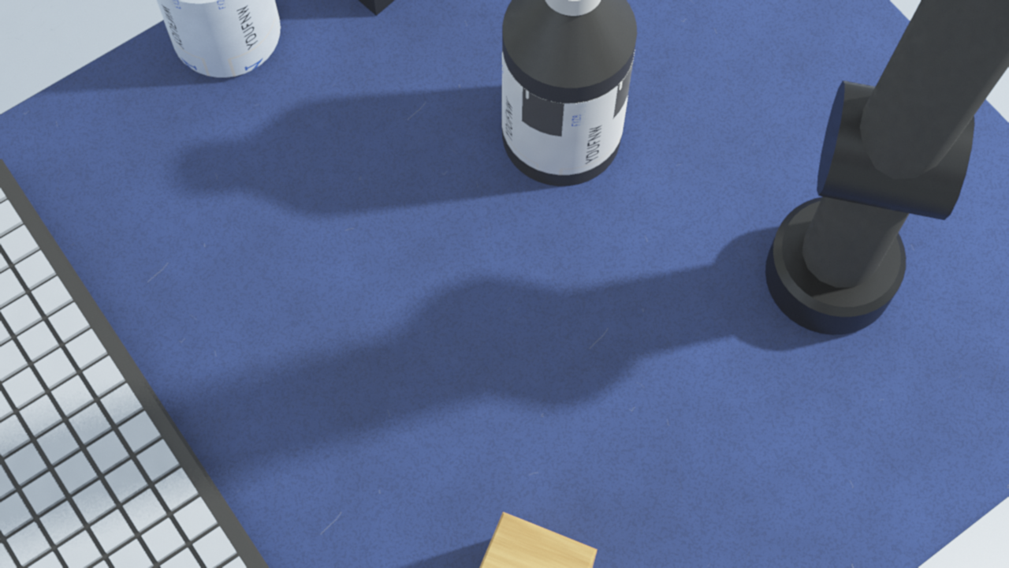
which is nearer, pixel (887, 112) or pixel (936, 476)
I'd say pixel (887, 112).
What's the camera's distance to pixel (86, 326) (centimetres)?
Pixel (86, 326) sits about 81.0 cm away.
Could you estimate how far pixel (13, 267) is from the camera (centimetres)?
Maybe 82.6 cm.
How far back from the lens is pixel (93, 417) (centimetres)?
Approximately 78.9 cm.
